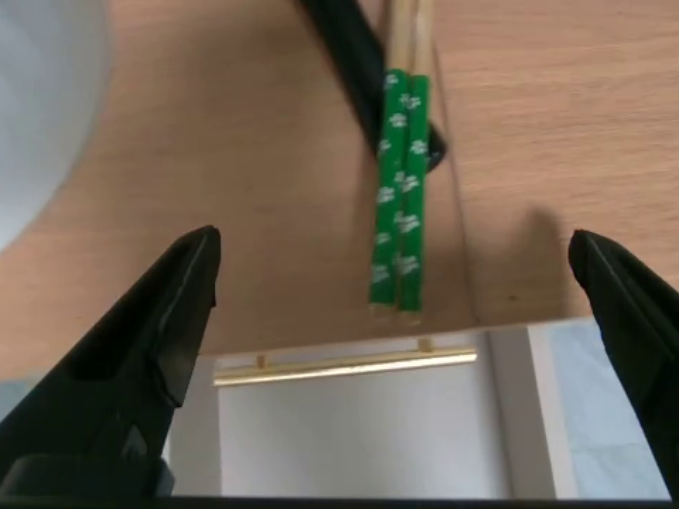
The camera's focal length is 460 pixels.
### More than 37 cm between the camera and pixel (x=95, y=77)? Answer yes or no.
no

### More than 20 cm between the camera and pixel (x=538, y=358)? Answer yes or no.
yes

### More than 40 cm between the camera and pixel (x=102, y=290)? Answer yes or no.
no

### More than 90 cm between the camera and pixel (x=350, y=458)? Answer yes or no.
no

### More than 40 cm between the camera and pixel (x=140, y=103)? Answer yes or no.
no

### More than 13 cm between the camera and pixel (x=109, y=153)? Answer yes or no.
yes

